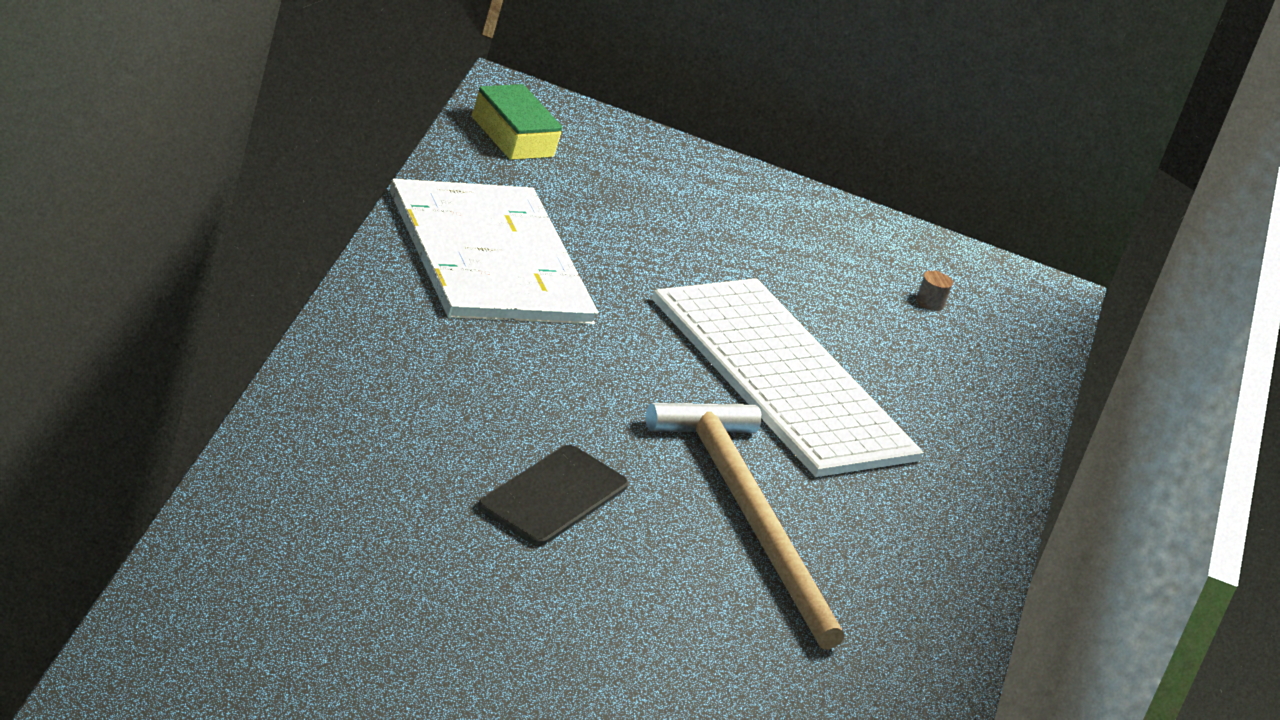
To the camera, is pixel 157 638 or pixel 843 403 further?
pixel 843 403

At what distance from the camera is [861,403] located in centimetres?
329.0

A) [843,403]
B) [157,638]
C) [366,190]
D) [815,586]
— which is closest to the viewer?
[157,638]

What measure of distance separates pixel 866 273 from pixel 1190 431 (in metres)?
0.89

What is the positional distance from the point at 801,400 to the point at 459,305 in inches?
13.61

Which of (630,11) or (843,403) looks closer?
(843,403)

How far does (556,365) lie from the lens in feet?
10.59

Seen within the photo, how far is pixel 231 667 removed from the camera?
272.1 centimetres

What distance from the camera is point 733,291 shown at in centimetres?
340.6

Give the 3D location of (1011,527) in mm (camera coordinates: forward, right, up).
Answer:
(3210, 356, -161)

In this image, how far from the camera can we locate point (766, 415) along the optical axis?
3.24 meters

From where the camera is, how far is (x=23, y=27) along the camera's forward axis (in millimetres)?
2800

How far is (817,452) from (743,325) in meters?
0.21

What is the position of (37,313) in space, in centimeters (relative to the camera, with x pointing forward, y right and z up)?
(319.3, -57.5, 4.4)

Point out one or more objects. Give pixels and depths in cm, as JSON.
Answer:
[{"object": "keyboard", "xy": [787, 377], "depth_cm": 329.3}, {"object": "book", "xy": [492, 252], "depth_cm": 334.4}]

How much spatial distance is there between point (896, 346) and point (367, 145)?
2.05m

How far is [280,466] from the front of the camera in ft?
9.74

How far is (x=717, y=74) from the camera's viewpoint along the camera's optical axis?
12.431 ft
